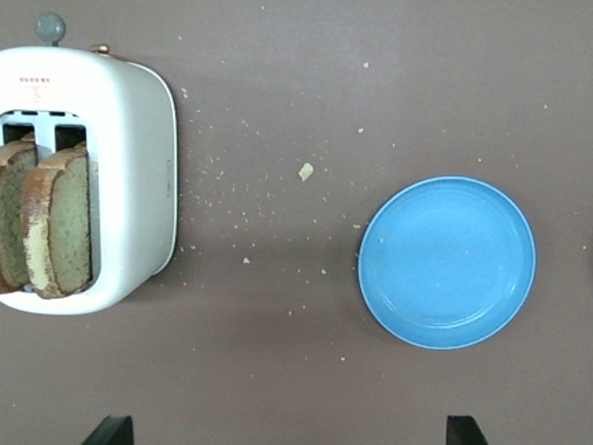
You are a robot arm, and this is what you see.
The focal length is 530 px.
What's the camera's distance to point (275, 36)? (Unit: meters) 0.568 m
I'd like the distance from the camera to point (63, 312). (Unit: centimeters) 46.1 cm
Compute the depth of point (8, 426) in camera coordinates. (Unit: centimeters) 65.9 cm
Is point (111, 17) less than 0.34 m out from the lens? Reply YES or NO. NO
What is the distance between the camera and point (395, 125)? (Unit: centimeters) 58.0 cm
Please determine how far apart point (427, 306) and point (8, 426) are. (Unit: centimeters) 52.8 cm
